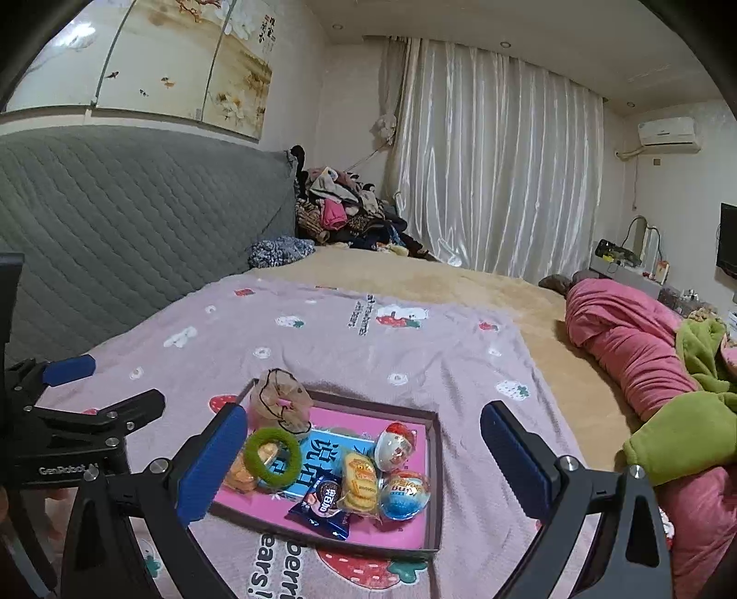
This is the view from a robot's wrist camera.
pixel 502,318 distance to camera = 84 centimeters
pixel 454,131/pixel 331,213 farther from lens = pixel 454,131
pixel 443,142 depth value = 204 centimeters
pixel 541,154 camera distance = 193 centimeters
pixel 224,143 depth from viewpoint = 101 centimeters
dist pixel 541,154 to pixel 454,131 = 88 centimeters
